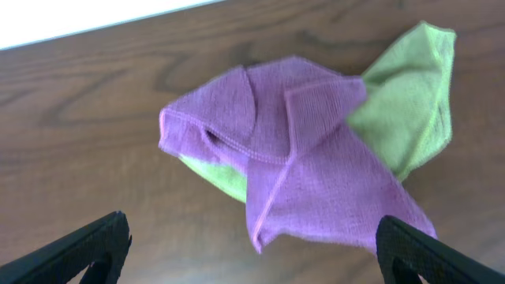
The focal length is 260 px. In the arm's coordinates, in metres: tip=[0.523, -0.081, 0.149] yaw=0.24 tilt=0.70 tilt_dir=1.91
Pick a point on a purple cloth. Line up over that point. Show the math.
Purple cloth: at (258, 122)
Where the gripper would land: (263, 221)
Offset right in the image ≈ -0.003 m
Offset up in the image ≈ 0.082 m
Image right, in the arm's axes = (cos(yaw), sin(yaw)) = (cos(0.24), sin(0.24)) = (0.971, 0.238)
Image up, in the arm's axes = (-sin(yaw), cos(yaw)) = (-0.238, 0.971)
Move = offset right × image right + offset up × image up = -0.003 × (0.971, 0.238) + 0.082 × (-0.238, 0.971) = (-0.022, 0.079) m
Target = tip + move = (0.523, -0.081) + (-0.022, 0.079) = (0.501, -0.002) m
Length of the move = √((-0.022)² + 0.079²) = 0.082 m
Already lined up (within 0.02 m)? 0.082 ≥ 0.02, so no
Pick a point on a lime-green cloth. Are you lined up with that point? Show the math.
Lime-green cloth: at (400, 122)
Where the gripper would land: (263, 221)
Offset right in the image ≈ 0.118 m
Offset up in the image ≈ 0.081 m
Image right, in the arm's axes = (cos(yaw), sin(yaw)) = (cos(0.24), sin(0.24)) = (0.971, 0.238)
Image up, in the arm's axes = (-sin(yaw), cos(yaw)) = (-0.238, 0.971)
Move = offset right × image right + offset up × image up = 0.118 × (0.971, 0.238) + 0.081 × (-0.238, 0.971) = (0.095, 0.107) m
Target = tip + move = (0.523, -0.081) + (0.095, 0.107) = (0.618, 0.026) m
Length of the move = √(0.095² + 0.107²) = 0.143 m
Lined up (within 0.02 m)? 0.143 ≥ 0.02, so no
